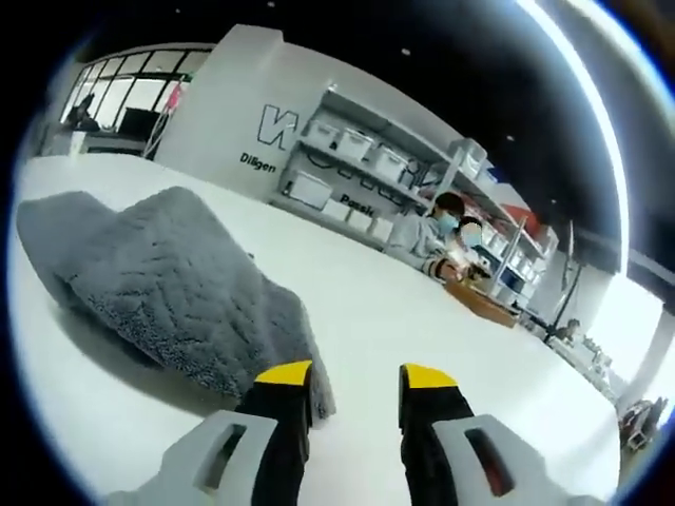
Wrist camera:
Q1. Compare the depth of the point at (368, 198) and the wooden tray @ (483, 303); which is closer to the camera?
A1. the wooden tray @ (483, 303)

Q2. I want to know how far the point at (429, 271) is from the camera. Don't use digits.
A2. one hundred eight centimetres

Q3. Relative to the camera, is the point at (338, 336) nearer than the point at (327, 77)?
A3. yes

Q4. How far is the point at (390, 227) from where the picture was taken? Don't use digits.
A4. two hundred thirty-eight centimetres

